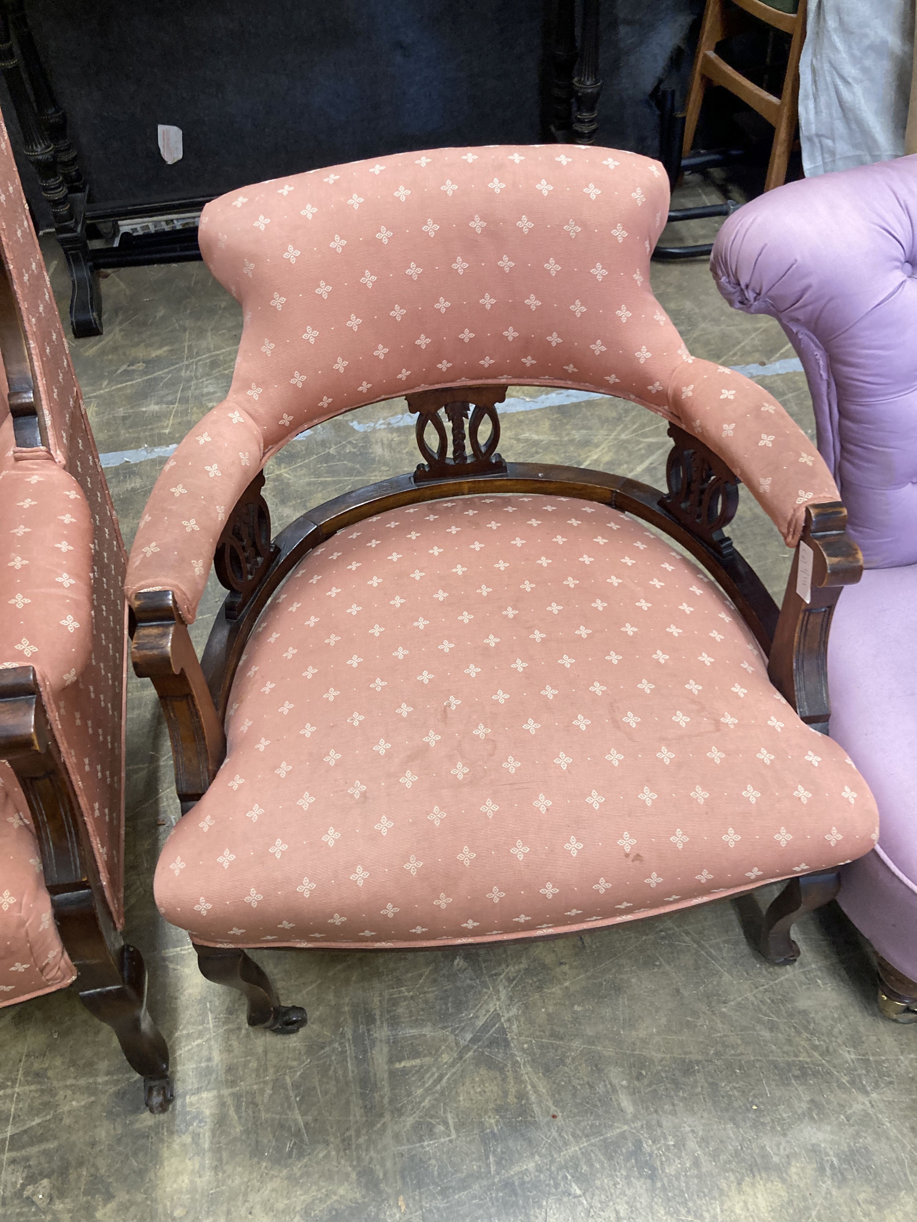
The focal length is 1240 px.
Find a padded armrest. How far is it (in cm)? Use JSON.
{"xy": [752, 441], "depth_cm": 107.4}
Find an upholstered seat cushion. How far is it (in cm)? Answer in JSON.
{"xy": [498, 740], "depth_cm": 103.1}
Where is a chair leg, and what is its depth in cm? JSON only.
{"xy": [132, 1024], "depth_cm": 110.6}
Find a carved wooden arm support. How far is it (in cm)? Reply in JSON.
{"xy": [815, 611], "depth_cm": 104.5}
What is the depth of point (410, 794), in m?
1.006
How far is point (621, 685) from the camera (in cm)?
106.1
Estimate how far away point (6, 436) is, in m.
1.158
